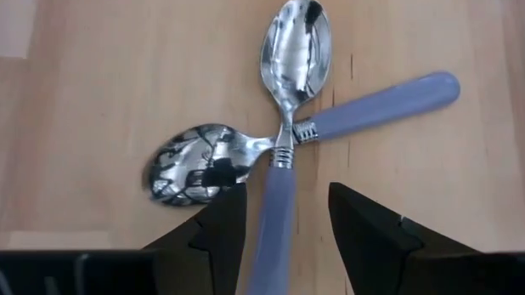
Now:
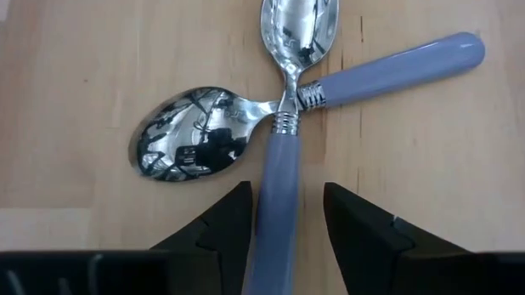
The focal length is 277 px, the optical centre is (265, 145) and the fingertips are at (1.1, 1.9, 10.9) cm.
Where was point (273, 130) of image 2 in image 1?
[270, 164]
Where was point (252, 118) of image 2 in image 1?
[252, 150]
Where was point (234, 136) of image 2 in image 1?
[235, 164]
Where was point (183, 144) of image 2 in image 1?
[191, 173]
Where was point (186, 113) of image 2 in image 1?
[194, 145]
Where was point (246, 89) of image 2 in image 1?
[247, 126]
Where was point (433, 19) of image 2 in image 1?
[416, 58]
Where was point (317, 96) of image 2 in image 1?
[310, 131]
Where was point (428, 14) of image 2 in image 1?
[412, 53]
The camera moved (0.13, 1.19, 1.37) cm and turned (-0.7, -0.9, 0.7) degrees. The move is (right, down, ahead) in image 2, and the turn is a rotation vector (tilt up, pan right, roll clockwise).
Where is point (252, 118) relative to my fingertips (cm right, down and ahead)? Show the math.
In image 1: (252, 150)
Lens distortion: small
With the camera's turn undone = (252, 150) rotated by (0.7, 0.9, -0.7) degrees = (256, 147)
Shift in y = 147 - 118 = 29 px
Pixels from centre = 147 - 145 = 2 px
Depth = (focal length * move down - pixels from centre * move ahead) / shift = (277 * 1.19 - 2 * 1.37) / 29 = (329.63 - 2.74) / 29 = 326.89 / 29 = 11.3 cm
Right of the camera = (x - centre x) * depth / focal length = (252 - 265) * 11.3 / 277 = -0.5 cm
Down from the camera = (y - centre y) * depth / focal length = (118 - 145) * 11.3 / 277 = -1.1 cm
From the fingertips = (right, down, depth) - fingertips = (-0.5, -1.1, 11.3) - (1.1, 1.9, 10.9) = (-1.6, -3.0, 0.4) cm
If I closed now, would that point be between the fingertips? no
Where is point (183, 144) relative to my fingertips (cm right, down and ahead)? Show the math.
In image 1: (191, 173)
Lens distortion: small
With the camera's turn undone = (191, 173) rotated by (0.7, 0.9, -0.7) degrees = (196, 170)
Shift in y = 170 - 144 = 26 px
Pixels from centre = 170 - 145 = 25 px
Depth = (focal length * move down - pixels from centre * move ahead) / shift = (277 * 1.19 - 25 * 1.37) / 26 = (329.63 - 34.25) / 26 = 295.38 / 26 = 11.4 cm
Right of the camera = (x - centre x) * depth / focal length = (183 - 265) * 11.4 / 277 = -3.4 cm
Down from the camera = (y - centre y) * depth / focal length = (144 - 145) * 11.4 / 277 = 0.0 cm
From the fingertips = (right, down, depth) - fingertips = (-3.4, 0.0, 11.4) - (1.1, 1.9, 10.9) = (-4.5, -1.9, 0.5) cm
If I closed now, would that point be between the fingertips? maybe
